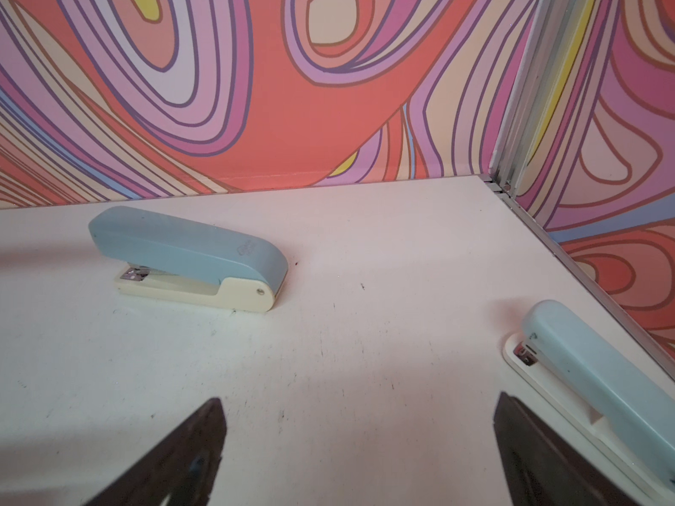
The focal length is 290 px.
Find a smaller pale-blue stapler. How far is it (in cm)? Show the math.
Location: (192, 262)
Endpoints: (94, 243), (282, 284)
Apparent size = sqrt((282 - 94)^2 + (284 - 243)^2) = 192 px
Physical size: about 14.8 cm
Depth = focal length * physical size / apparent size = 290 * 14.8 / 192 = 22.4 cm
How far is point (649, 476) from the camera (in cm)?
15.3
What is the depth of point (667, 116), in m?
0.253
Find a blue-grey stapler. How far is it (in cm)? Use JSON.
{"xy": [646, 434], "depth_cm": 14.7}
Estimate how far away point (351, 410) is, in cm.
18.5
